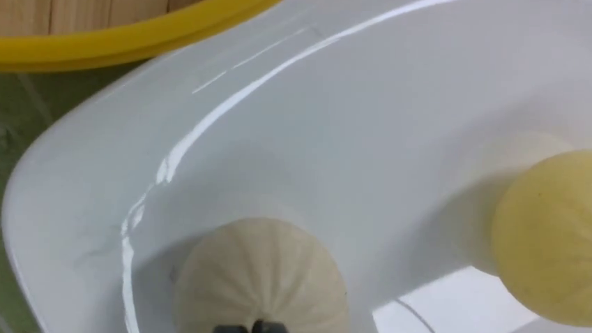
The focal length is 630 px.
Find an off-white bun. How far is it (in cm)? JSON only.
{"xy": [259, 275], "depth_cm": 16.8}
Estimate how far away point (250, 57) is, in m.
0.18
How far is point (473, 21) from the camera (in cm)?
19.3
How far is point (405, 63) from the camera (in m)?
0.19
